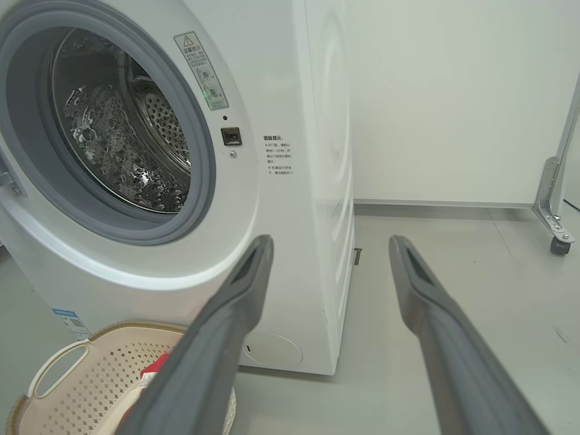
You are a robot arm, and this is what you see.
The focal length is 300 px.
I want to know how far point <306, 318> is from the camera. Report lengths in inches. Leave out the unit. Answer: 17.8
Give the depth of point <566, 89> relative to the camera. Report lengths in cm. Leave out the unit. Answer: 67.5
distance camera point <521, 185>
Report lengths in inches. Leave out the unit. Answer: 32.6
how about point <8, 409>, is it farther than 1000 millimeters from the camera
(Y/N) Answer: N
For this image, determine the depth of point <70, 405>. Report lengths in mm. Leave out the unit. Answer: 477
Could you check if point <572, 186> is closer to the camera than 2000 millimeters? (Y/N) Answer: Y
